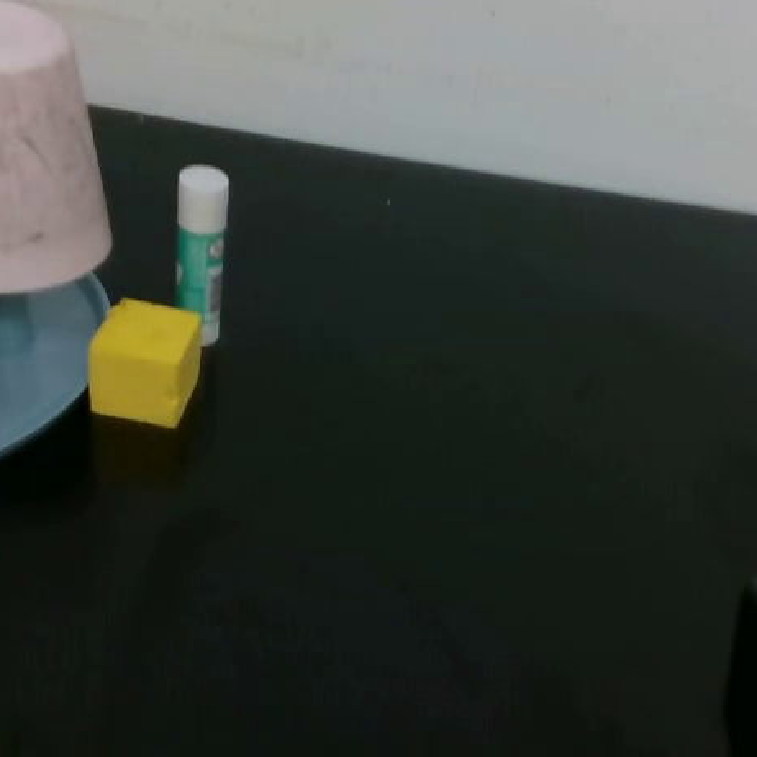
Q: To push the yellow block at x=145, y=354 off the farther of the photo's left and right edges, which side of it do I poke, right or left?
A: left
Q: Suppose two copies of the yellow block at x=145, y=354 slid sideways at the same speed in opposite directions. Which way, left or right, is the one that exits the photo last going?
A: right
